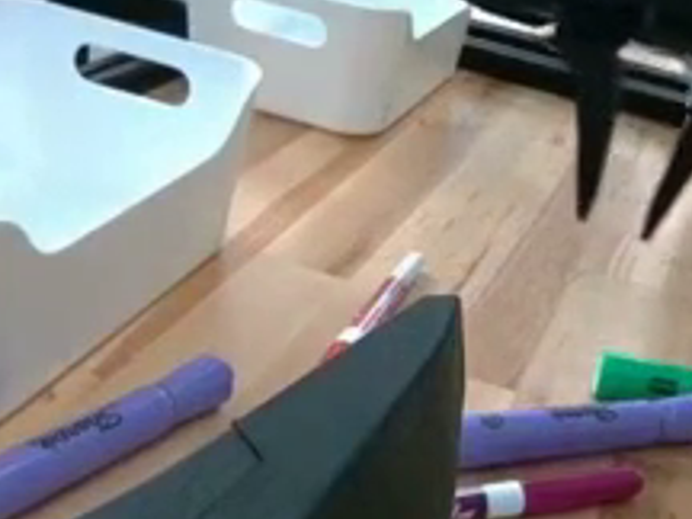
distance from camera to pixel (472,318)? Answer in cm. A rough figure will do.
46 centimeters
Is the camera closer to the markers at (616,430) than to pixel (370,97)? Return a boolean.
true
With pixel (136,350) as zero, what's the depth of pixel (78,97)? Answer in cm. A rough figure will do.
9 centimeters
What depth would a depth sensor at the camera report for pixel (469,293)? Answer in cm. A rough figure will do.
48 centimeters
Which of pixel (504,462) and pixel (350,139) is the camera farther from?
pixel (350,139)
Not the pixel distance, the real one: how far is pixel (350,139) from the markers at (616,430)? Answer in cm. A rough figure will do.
30 centimeters
